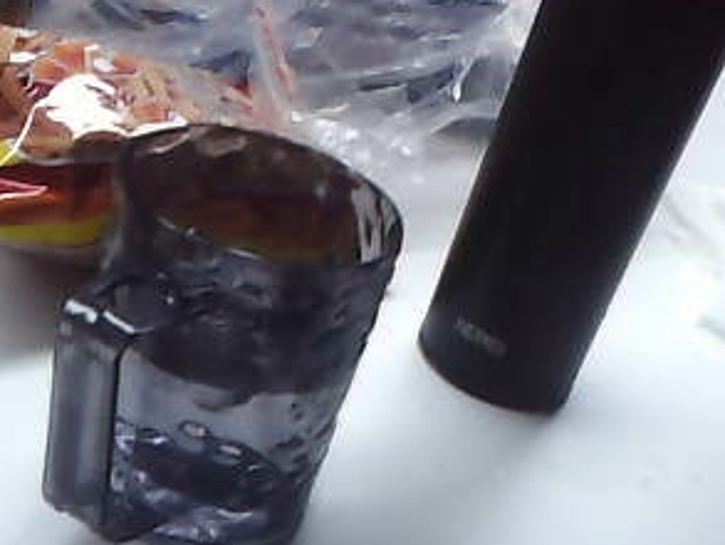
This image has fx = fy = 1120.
Q: Of the two, the surface at (686, 157) and the surface at (164, 338), which is closest to the camera?
A: surface at (164, 338)
Q: Is the surface at (548, 286) in excess of 0.2 metres from the lens? Yes or no?
A: yes
Q: camera to the surface at (580, 43) distance pls
Measure in m. Number only.
A: 0.364
